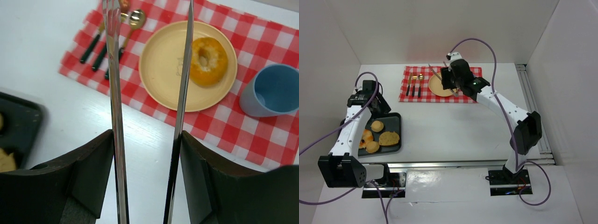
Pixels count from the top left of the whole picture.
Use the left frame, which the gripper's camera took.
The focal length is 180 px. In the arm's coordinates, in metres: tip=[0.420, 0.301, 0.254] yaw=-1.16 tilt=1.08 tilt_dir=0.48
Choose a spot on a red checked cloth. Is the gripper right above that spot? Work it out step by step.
Red checked cloth: at (243, 135)
Where the gripper would land: (166, 143)
Offset right in the picture ≈ 0.150 m
Offset up in the picture ≈ 0.013 m
Picture right, in the arm's axes = (cos(yaw), sin(yaw)) = (cos(-1.16), sin(-1.16)) = (0.399, -0.917)
Picture up, in the arm's axes = (-sin(yaw), cos(yaw)) = (0.917, 0.399)
Move = offset right × picture right + offset up × picture up = 0.150 × (0.399, -0.917) + 0.013 × (0.917, 0.399) = (0.072, -0.132) m
New position = tip + move = (0.420, 0.301) + (0.072, -0.132) = (0.492, 0.169) m
Length of the move = √(0.072² + (-0.132)²) = 0.150 m
Lined up (within 0.02 m)? 0.150 ≥ 0.02, so no
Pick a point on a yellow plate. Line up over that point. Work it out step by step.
Yellow plate: at (158, 79)
Where the gripper would land: (166, 143)
Offset right in the picture ≈ -0.012 m
Offset up in the picture ≈ 0.134 m
Picture right, in the arm's axes = (cos(yaw), sin(yaw)) = (cos(-1.16), sin(-1.16)) = (0.399, -0.917)
Picture up, in the arm's axes = (-sin(yaw), cos(yaw)) = (0.917, 0.399)
Move = offset right × picture right + offset up × picture up = -0.012 × (0.399, -0.917) + 0.134 × (0.917, 0.399) = (0.118, 0.064) m
New position = tip + move = (0.420, 0.301) + (0.118, 0.064) = (0.538, 0.365) m
Length of the move = √(0.118² + 0.064²) = 0.134 m
Lined up to begin with (within 0.02 m)? 0.134 ≥ 0.02, so no
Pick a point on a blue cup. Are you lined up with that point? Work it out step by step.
Blue cup: at (273, 91)
Where the gripper would land: (166, 143)
Offset right in the picture ≈ 0.197 m
Offset up in the picture ≈ 0.089 m
Picture right, in the arm's axes = (cos(yaw), sin(yaw)) = (cos(-1.16), sin(-1.16)) = (0.399, -0.917)
Picture up, in the arm's axes = (-sin(yaw), cos(yaw)) = (0.917, 0.399)
Move = offset right × picture right + offset up × picture up = 0.197 × (0.399, -0.917) + 0.089 × (0.917, 0.399) = (0.160, -0.145) m
New position = tip + move = (0.420, 0.301) + (0.160, -0.145) = (0.580, 0.156) m
Length of the move = √(0.160² + (-0.145)²) = 0.216 m
Lined up (within 0.02 m)? 0.216 ≥ 0.02, so no
